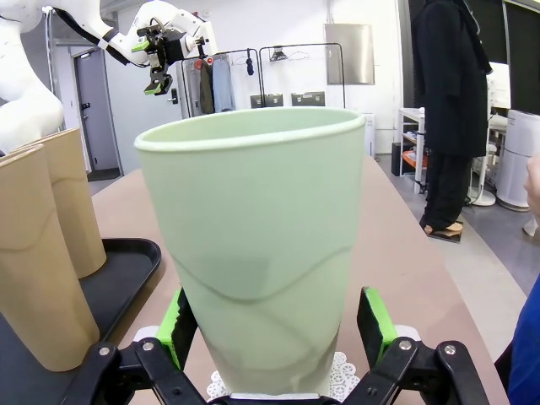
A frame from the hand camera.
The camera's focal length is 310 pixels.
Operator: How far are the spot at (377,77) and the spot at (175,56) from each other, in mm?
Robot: 3491 mm
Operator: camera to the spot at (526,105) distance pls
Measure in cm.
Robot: 310.1 cm
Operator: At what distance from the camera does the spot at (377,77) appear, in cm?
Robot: 342.1 cm
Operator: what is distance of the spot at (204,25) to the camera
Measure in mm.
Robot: 559 mm
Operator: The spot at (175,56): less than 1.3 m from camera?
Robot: yes
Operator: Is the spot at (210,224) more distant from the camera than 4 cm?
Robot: yes
